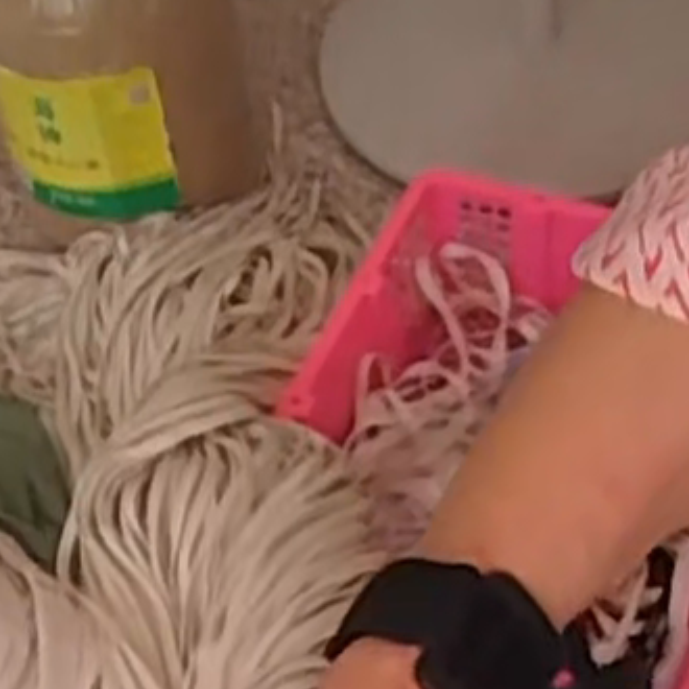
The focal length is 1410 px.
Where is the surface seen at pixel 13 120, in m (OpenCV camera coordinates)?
(-0.259, -0.175, 1.081)

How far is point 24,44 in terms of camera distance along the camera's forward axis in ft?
3.367

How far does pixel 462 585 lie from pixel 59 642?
0.544 meters

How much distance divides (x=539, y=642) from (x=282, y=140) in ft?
3.610

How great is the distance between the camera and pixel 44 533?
1.006 metres

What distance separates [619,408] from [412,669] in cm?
8.5

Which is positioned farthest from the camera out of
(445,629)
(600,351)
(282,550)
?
(282,550)

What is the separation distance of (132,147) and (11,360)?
0.202 metres

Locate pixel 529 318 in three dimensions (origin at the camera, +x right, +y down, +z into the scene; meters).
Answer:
(0.149, -0.022, 1.170)

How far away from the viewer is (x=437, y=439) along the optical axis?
3.477 feet

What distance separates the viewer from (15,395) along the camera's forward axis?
3.687 ft

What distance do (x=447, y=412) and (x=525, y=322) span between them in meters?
0.132

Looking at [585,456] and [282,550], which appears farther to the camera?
[282,550]

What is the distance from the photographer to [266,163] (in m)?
1.362

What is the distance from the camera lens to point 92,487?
88.5cm

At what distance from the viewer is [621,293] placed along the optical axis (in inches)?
15.26

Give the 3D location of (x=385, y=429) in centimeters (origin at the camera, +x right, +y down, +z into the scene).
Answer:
(3.0, 6.2, 106.8)

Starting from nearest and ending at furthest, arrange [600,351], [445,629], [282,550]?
[445,629] < [600,351] < [282,550]

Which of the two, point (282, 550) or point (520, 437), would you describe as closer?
point (520, 437)

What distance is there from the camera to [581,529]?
36.7 cm

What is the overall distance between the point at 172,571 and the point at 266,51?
76.5cm

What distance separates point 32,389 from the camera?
1.123 meters
